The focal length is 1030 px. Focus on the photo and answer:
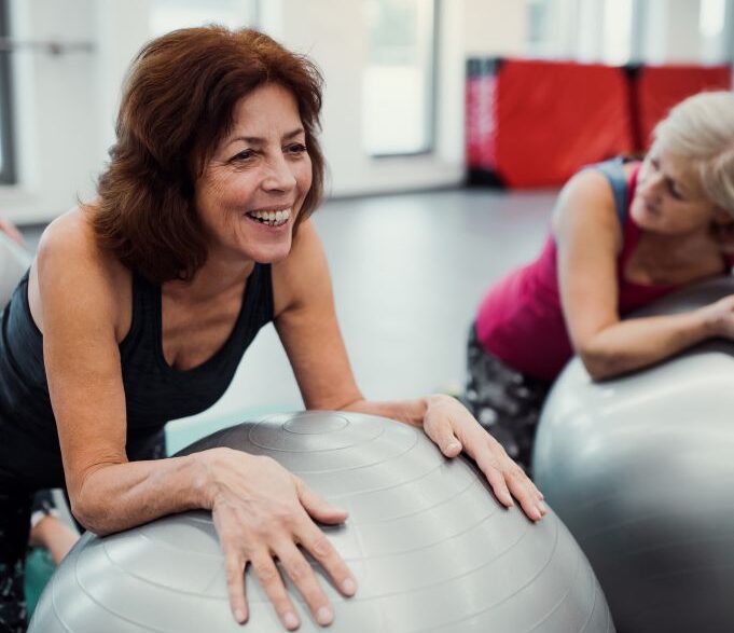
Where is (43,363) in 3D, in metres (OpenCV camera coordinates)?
(-0.42, 0.06, 1.35)

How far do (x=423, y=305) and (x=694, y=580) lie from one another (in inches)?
106

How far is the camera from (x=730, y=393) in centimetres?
154

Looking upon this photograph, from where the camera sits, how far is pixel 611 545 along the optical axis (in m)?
1.58

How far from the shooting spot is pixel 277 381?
3.28m

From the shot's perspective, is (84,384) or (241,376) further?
(241,376)

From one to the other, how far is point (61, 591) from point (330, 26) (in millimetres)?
5950

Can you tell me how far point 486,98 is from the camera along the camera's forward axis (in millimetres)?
7363

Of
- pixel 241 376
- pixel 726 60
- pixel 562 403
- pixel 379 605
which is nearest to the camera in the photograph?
pixel 379 605

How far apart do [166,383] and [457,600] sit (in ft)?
1.80

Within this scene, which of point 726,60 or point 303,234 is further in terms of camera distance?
point 726,60

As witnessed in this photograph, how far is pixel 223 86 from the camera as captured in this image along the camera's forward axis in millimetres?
1196

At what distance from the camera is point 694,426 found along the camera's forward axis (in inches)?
60.3

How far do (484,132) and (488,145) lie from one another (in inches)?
3.9

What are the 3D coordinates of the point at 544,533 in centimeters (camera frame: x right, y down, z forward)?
(20, 25, 119)

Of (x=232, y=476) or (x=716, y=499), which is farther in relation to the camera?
(x=716, y=499)

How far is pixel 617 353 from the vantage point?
68.7 inches

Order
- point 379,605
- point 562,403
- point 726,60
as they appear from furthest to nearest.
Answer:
point 726,60
point 562,403
point 379,605

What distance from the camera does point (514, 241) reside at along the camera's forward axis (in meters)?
5.40

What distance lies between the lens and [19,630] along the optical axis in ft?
5.20

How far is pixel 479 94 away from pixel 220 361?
20.7ft

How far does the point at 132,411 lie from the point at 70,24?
455 cm

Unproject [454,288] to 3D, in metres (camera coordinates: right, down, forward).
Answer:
(0.37, -0.12, 4.41)
